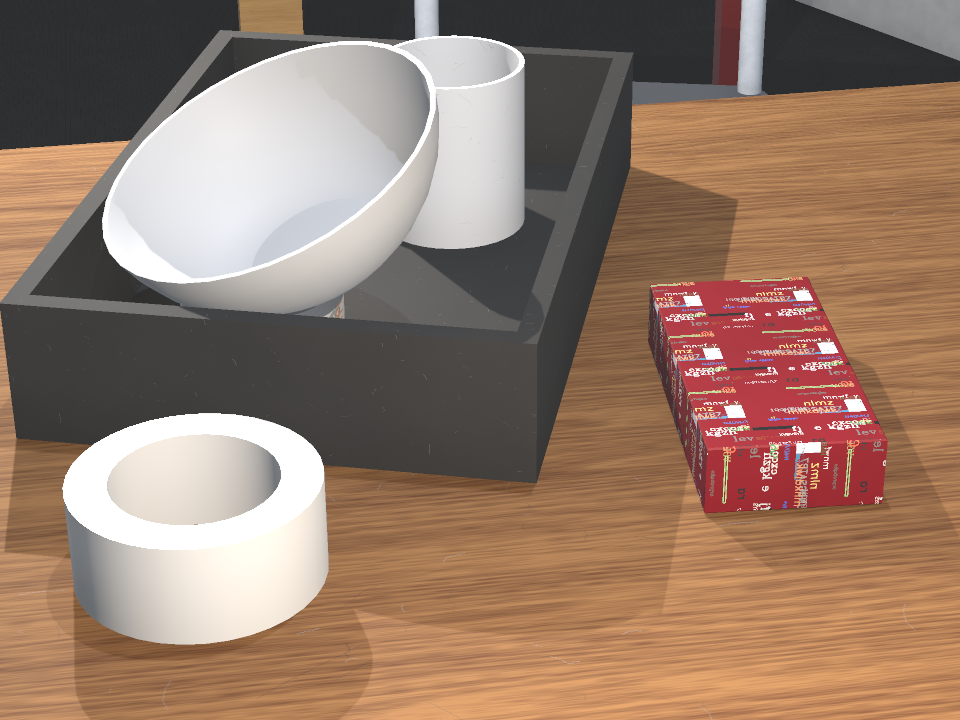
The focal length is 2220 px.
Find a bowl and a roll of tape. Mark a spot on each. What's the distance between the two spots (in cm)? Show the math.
Bowl: pixel (280, 180), depth ≈ 118.9 cm
Roll of tape: pixel (203, 561), depth ≈ 92.3 cm
Difference across the image ≈ 18.0 cm
Depth difference = 118.9 - 92.3 = 26.6 cm
Straight-line distance = √(difference across the image² + depth difference²) = √(18.0² + 26.6²) = 32.1 cm
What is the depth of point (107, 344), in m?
1.059
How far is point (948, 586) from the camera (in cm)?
97.5
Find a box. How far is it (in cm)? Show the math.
Location: (764, 396)
Edge pixels: (667, 399), (861, 388)
Apparent span = √((861 - 667)² + (399 - 388)²) = 194 px
True span ≈ 9.9 cm
Depth = focal length × true span / apparent span = 2220 × 9.9 / 194 = 113.3 cm
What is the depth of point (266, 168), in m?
1.190
